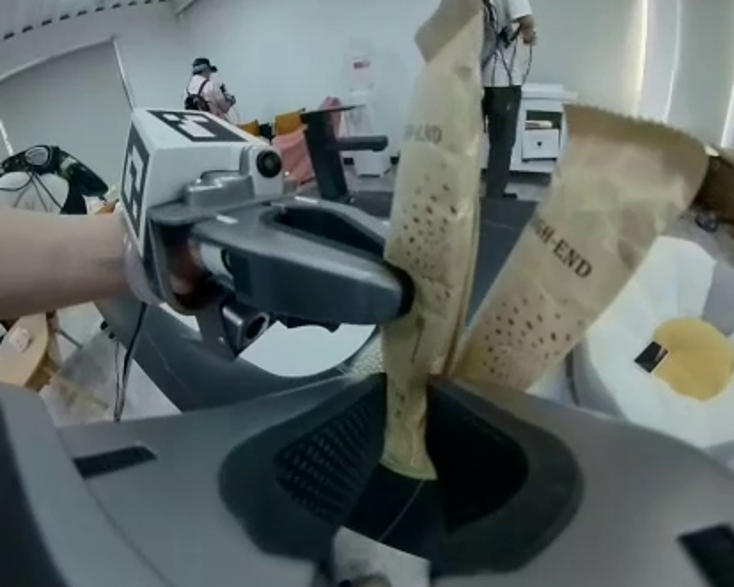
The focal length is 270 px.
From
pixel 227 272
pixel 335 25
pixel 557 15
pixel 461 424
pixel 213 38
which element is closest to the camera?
pixel 461 424

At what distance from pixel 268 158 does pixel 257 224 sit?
0.059 metres

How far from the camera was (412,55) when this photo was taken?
185.9 centimetres

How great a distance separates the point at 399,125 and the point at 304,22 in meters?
1.595

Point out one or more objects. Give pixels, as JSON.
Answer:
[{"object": "kraft-paper toothbrush sleeve", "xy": [437, 178]}]

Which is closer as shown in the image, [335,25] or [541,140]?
[541,140]

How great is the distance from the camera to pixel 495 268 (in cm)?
32.9

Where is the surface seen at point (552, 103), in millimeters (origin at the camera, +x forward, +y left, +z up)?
(1317, -1315, 1327)

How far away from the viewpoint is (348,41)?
1.969 m

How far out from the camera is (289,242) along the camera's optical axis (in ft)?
0.356

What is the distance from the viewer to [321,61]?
2214 mm

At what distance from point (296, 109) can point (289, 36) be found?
2.826 feet

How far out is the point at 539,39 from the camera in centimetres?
133.8

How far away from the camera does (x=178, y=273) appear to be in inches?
5.19

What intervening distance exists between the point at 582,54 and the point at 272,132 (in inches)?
142.75

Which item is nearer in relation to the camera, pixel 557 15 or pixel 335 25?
pixel 557 15

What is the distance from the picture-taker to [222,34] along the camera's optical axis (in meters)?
2.322

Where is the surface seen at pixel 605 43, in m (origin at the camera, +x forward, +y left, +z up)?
(1.076, -1.983, 2.042)
